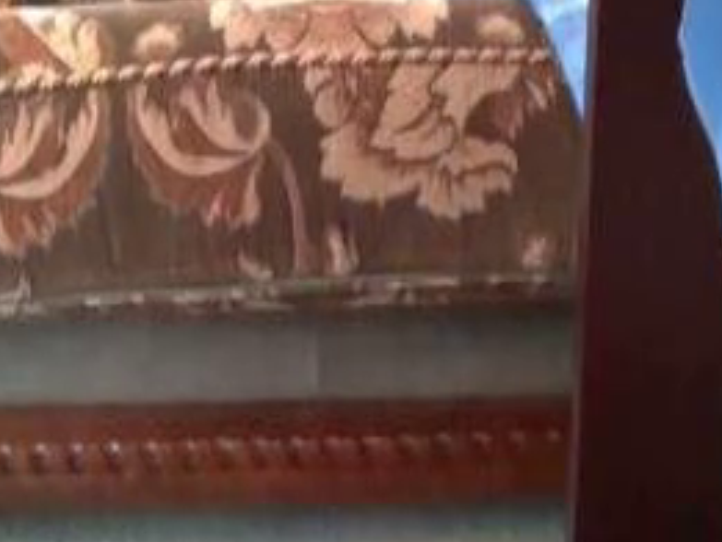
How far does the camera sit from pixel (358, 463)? Looks like 0.974 m.
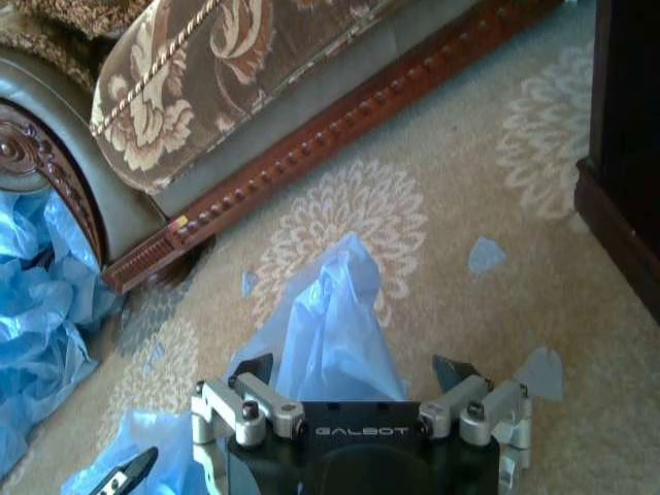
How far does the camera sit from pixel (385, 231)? Looks like 0.736 m.
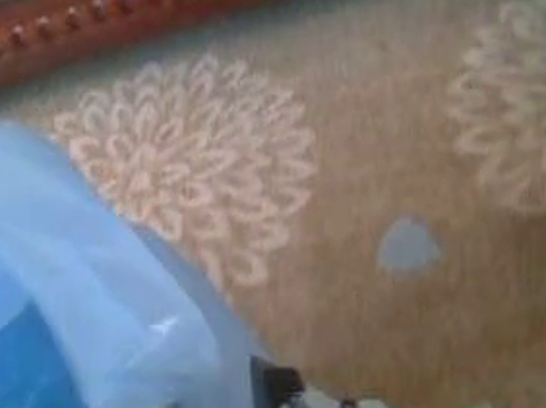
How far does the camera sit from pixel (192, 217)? Looks like 0.748 m.
